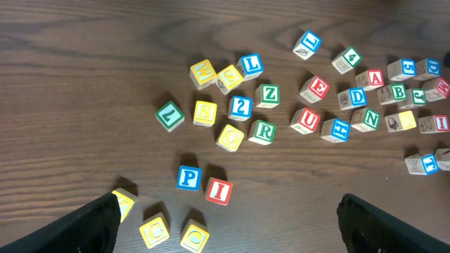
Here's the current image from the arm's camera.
Q: Looking at the picture, would you say the cube seen at (306, 46) is left or right of the yellow block seen at (153, 230)? Return JSON.
A: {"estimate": "right"}
Q: The yellow block seen at (153, 230) doesn't move. Which direction in the frame, up or down, does the cube seen at (306, 46) have to travel to reach it? Return JSON.
A: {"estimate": "down"}
